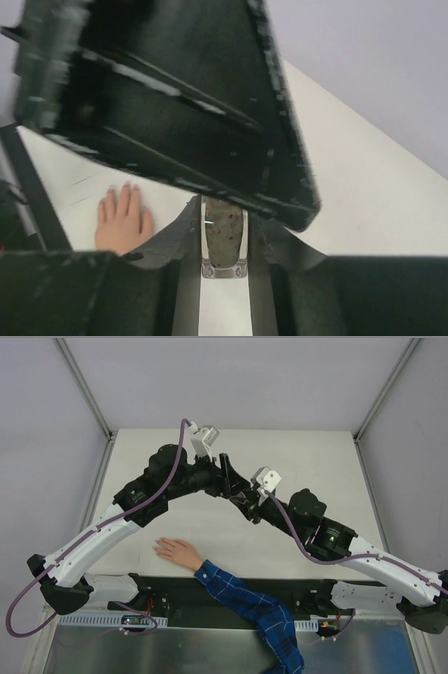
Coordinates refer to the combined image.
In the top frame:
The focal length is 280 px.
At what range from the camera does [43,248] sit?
46.4 centimetres

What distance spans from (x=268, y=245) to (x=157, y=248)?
3.3 cm

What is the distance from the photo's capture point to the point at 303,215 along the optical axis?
9.3 cm

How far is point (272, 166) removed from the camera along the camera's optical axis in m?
0.087

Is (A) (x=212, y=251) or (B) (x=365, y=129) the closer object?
(A) (x=212, y=251)

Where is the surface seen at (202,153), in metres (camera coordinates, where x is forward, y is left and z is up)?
(0.084, 0.006, 0.004)

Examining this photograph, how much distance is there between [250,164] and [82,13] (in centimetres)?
5.7

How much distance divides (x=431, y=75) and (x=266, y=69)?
644mm

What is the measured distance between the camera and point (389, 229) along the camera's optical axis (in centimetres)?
53.3

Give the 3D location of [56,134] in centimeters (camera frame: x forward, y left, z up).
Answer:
(7.0, 4.1, 0.8)

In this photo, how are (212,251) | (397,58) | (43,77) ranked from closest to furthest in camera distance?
1. (43,77)
2. (212,251)
3. (397,58)

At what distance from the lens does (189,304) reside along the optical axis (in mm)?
89

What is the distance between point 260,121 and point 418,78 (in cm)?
65.4

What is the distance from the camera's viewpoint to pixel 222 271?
0.126 meters

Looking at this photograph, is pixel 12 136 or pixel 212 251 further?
pixel 12 136

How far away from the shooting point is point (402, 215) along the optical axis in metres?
0.553

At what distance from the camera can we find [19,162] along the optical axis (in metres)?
0.562
